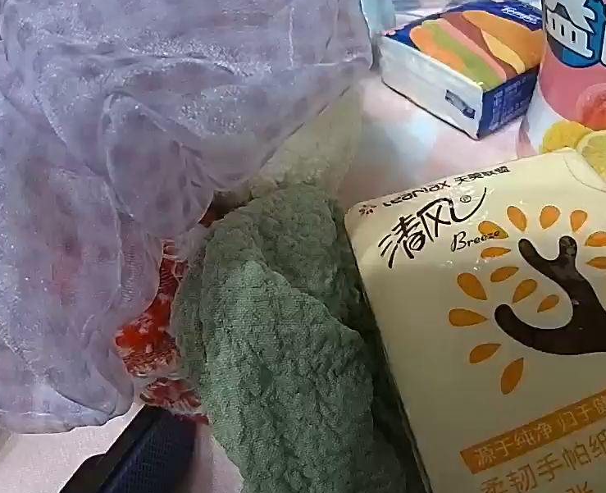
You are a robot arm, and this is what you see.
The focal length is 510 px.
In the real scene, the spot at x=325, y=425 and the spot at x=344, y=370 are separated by 0.4 inches, point to point.
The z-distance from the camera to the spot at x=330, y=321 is 3.0 inches.
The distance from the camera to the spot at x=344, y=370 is 3.0 inches.
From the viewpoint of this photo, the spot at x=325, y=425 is 2.8 inches away.
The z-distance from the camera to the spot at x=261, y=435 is 2.8 inches.
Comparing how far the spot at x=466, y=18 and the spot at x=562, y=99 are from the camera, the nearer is the spot at x=562, y=99.
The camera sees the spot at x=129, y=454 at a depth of 3.5 inches.
